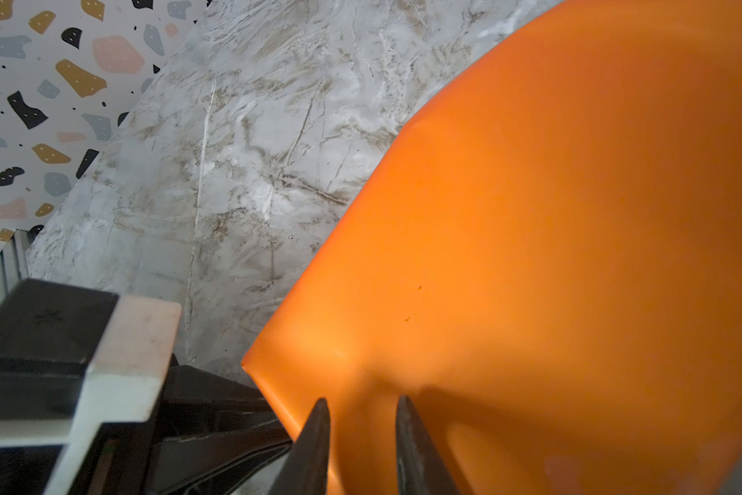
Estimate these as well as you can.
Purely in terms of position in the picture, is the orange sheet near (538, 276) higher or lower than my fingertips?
Higher
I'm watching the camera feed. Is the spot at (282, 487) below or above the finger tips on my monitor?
Below
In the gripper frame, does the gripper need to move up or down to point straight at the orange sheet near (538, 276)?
Up
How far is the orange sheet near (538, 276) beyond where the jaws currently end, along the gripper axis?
0.011 m
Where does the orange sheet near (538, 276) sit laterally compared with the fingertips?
Right: 0.052 m
